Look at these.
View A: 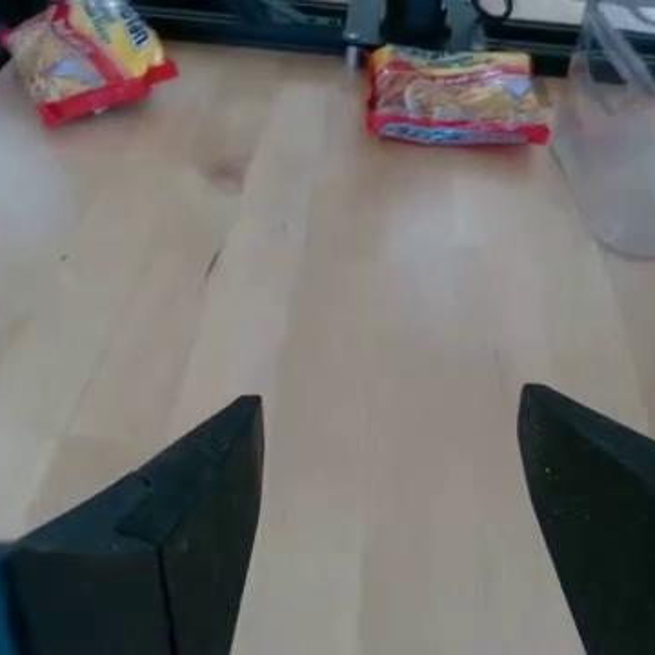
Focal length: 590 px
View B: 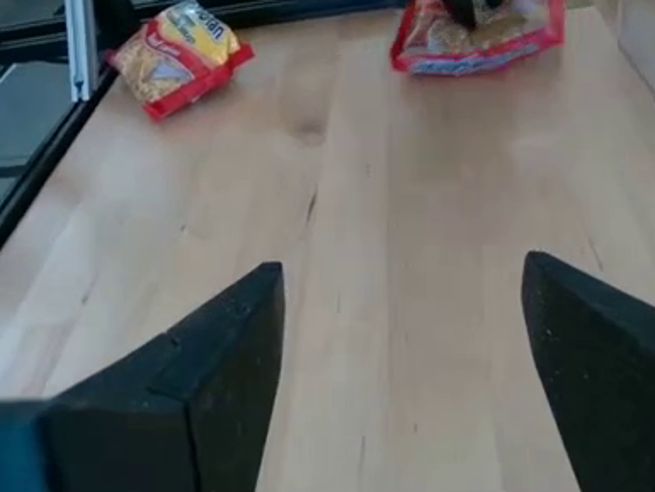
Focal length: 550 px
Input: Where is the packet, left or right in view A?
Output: right
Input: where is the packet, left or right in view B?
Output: left
